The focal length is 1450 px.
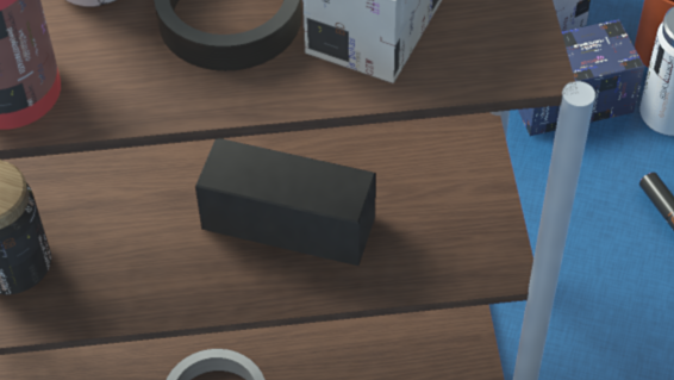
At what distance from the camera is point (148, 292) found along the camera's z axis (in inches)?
43.67

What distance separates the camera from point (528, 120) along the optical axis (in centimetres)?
149.6

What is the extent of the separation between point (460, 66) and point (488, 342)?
1.554 feet

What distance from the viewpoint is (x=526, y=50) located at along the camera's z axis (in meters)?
0.94

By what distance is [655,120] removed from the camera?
1488mm

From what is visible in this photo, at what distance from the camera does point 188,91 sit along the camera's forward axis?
92.3 cm

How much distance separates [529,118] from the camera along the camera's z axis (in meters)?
1.49

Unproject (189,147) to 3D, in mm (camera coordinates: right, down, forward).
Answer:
(-121, -35, 1192)

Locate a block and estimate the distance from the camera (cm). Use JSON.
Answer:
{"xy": [287, 200], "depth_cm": 108.6}

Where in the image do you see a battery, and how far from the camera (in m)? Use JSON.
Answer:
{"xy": [667, 205], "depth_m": 1.425}

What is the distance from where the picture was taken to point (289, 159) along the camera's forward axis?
1109mm

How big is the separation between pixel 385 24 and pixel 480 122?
13.19 inches

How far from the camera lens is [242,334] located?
135.6 centimetres

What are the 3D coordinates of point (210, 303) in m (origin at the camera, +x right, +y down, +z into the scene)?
(-0.096, 0.086, 1.103)
